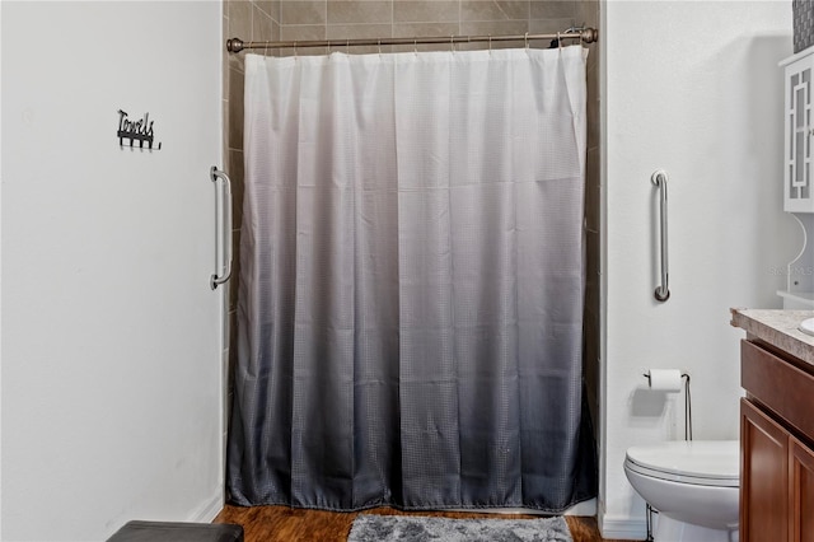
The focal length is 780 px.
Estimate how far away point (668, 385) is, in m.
2.719
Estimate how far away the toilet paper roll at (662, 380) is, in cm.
261.9
